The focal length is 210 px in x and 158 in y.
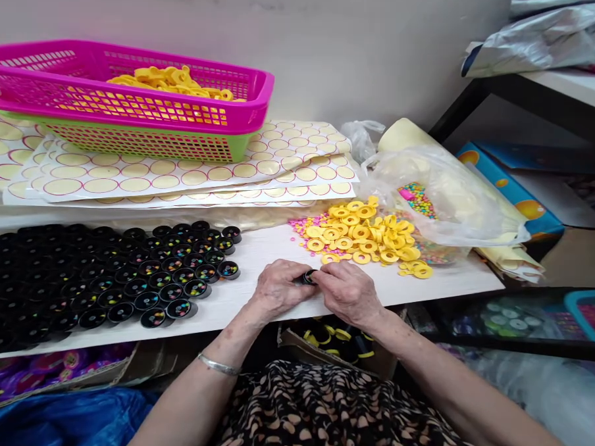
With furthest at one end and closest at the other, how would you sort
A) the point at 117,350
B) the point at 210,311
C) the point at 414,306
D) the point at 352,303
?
the point at 414,306 → the point at 117,350 → the point at 210,311 → the point at 352,303

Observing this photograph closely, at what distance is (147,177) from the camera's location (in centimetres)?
32.8

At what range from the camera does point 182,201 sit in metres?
0.333

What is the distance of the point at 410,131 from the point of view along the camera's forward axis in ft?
1.909

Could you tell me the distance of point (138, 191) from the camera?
0.310m

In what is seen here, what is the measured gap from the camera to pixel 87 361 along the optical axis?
0.357 meters

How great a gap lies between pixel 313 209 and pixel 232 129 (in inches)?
9.29

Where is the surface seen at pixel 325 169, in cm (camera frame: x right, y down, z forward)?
(5.3, -14.1, 42.4)

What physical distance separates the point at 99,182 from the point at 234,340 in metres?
0.357

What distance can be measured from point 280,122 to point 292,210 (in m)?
0.292

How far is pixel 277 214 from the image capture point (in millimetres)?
410

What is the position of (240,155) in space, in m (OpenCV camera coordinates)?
(-0.100, -0.156, 0.361)

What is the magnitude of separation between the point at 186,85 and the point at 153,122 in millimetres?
183

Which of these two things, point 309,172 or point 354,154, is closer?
point 309,172

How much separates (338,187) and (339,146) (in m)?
0.116

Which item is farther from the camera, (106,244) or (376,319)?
(106,244)

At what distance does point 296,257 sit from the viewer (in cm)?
39.0

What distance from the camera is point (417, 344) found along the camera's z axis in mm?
257

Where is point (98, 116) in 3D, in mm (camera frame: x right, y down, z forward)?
(-256, -181, 256)

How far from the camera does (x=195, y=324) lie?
0.974ft

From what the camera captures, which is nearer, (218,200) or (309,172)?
(218,200)

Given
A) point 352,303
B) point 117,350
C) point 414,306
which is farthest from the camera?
point 414,306

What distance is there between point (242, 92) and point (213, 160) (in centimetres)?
21.4
